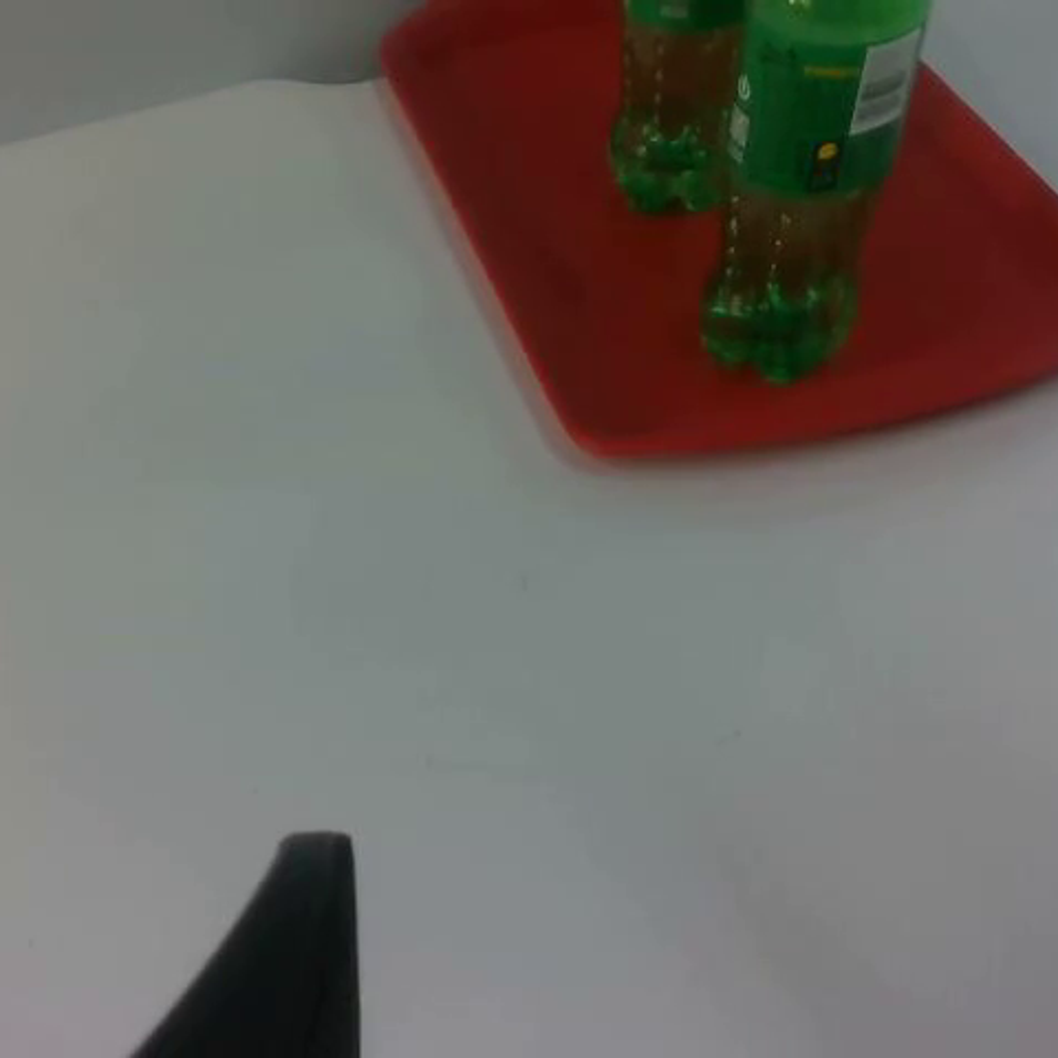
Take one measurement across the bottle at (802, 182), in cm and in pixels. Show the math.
Physical size ≈ 5.4 cm
Endpoints: (732, 169), (877, 196)
Apparent size = √((877 − 732)² + (196 − 169)²) = 147 px
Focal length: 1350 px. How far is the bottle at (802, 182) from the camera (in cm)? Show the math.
Distance from the camera = focal length × physical size ÷ apparent size = 1350 × 5.4 ÷ 147 = 49.6 cm
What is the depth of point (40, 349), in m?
0.62
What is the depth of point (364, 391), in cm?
58.5
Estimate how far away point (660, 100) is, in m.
0.60
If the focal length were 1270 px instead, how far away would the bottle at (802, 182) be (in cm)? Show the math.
Distance from the camera = focal length × physical size ÷ apparent size = 1270 × 5.4 ÷ 147 = 46.7 cm
